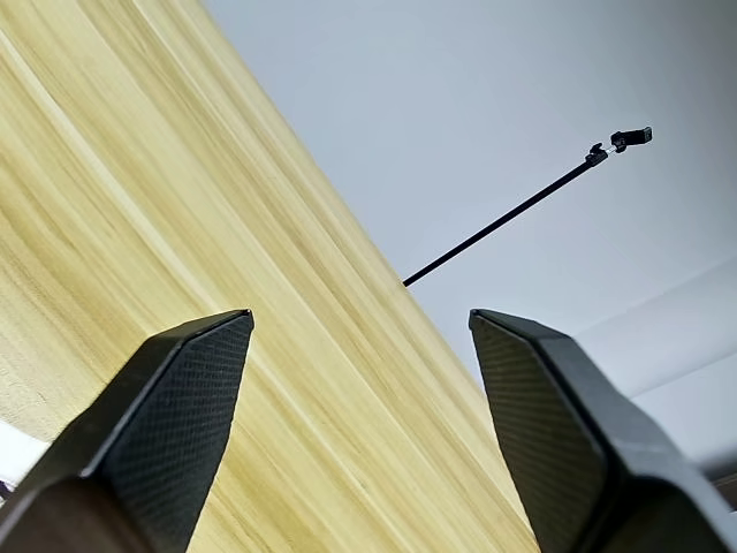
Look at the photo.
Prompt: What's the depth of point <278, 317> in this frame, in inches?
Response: 14.6 inches.

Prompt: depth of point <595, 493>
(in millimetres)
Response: 53 millimetres.

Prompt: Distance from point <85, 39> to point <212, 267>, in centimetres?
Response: 28.6 centimetres.

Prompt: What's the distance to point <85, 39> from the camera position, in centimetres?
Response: 36.0 centimetres.

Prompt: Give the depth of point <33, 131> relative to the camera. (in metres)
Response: 0.260 metres.

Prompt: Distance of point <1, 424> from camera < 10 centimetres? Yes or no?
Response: No.

